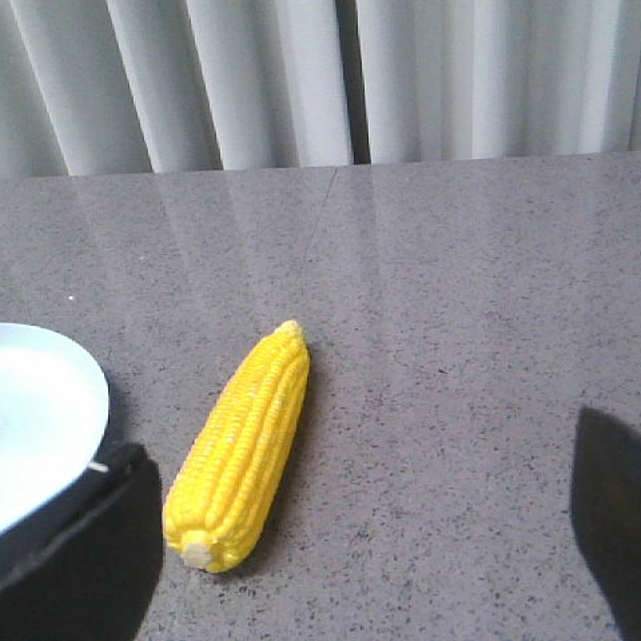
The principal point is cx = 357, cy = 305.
What is the position of the corn relative to the gripper's fingertip point, as x, y, z in inches with camera axes x right, y down, z forward? -2.6, 2.2, 7.8
